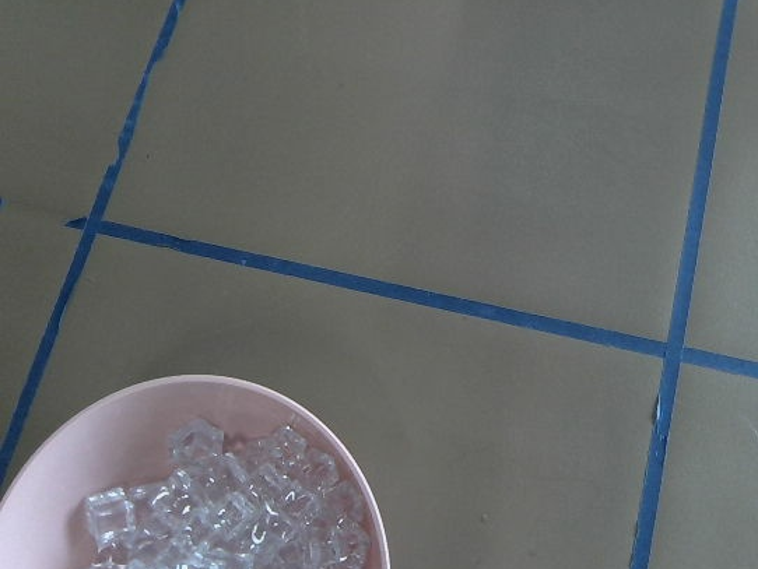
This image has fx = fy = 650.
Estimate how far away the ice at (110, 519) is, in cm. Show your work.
Physical size ≈ 2.9 cm
Edge pixels: (101, 492), (118, 542)
Size in pixels = √((118 - 101)² + (542 - 492)²) = 53 px
Depth = focal length × physical size / size in pixels = 650 × 2.9 / 53 = 35.6 cm
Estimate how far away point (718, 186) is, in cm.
43.4
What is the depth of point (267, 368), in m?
0.421
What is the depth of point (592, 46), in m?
0.464
